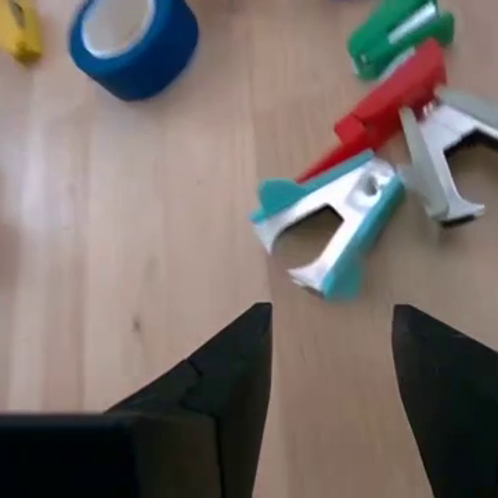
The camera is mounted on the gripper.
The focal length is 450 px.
Ignoring sideways offset, the teal staple remover at (368, 205) is ahead of the fingertips along the tool axis by 2.0 inches.
Centering the claw on the small red stapler at (392, 108) means moving it 1.0 inches to the right and 1.8 inches up.
From the hand's current position, the teal staple remover at (368, 205) is to the right.
Measured along the approach axis, the fingertips are short of the small green stapler at (403, 32) by 3.4 inches.
Moving straight along its axis, the tool tip reaches the level of the grey staple remover at (482, 132) after 2.1 inches.
The fingertips would draw level with the small red stapler at (392, 108) after a forward move of 2.8 inches.
